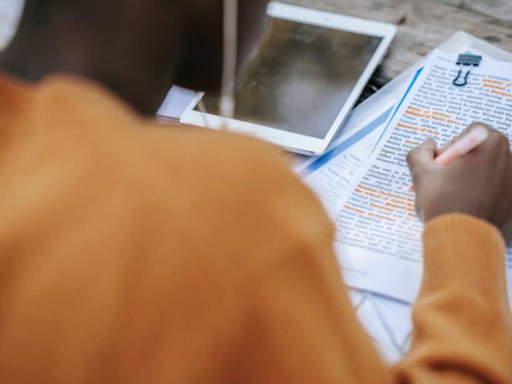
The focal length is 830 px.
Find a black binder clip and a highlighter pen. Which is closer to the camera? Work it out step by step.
Black binder clip: pixel (466, 62), depth: about 88.5 cm
Highlighter pen: pixel (462, 146), depth: about 75.9 cm
Depths: 75.9 < 88.5
Closer to the camera: highlighter pen
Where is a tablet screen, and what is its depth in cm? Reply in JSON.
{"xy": [300, 78], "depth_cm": 90.7}
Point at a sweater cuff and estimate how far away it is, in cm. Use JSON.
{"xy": [464, 255], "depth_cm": 66.3}
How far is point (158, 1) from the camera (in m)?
0.616
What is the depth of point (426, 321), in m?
0.644
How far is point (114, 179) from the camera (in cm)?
53.4
